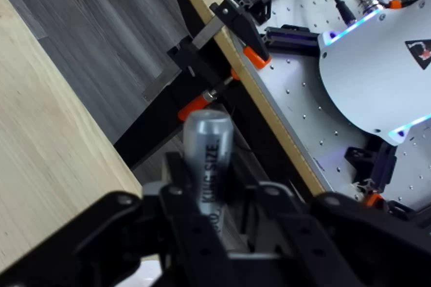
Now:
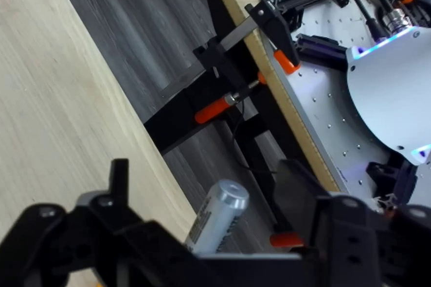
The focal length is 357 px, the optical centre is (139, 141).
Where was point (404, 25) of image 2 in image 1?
[375, 5]
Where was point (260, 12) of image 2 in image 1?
[225, 11]
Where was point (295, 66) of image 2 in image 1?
[265, 61]
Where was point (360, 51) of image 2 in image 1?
[332, 36]
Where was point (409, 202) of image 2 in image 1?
[389, 184]
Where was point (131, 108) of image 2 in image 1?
[98, 129]
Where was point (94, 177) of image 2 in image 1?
[64, 202]
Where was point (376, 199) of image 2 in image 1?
[356, 185]
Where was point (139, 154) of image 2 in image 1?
[108, 173]
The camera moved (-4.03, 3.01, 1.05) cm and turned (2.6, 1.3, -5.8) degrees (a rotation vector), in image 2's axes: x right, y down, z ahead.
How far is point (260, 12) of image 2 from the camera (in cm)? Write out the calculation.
Match in image 1: (225, 11)
Lens distortion: small
With the camera's turn undone = (225, 11) rotated by (-2.6, -1.3, 5.8) degrees = (227, 38)
Shift in x = 227 - 260 = -33 px
Pixels from centre = 227 - 139 = 88 px
Depth = (focal length * move right - pixels from centre * move ahead) / shift = (357 * (-4.03) - 88 * 1.05) / (-33) = (-1438.71 - 92.4) / (-33) = -1531.11 / (-33) = 46.4 cm
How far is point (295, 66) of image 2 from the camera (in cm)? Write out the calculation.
Match in image 1: (265, 61)
Lens distortion: small
With the camera's turn undone = (265, 61) rotated by (-2.6, -1.3, 5.8) degrees = (261, 91)
Shift in x = 261 - 295 = -34 px
Pixels from centre = 261 - 139 = 122 px
Depth = (focal length * move right - pixels from centre * move ahead) / shift = (357 * (-4.03) - 122 * 1.05) / (-34) = (-1438.71 - 128.1) / (-34) = -1566.81 / (-34) = 46.1 cm
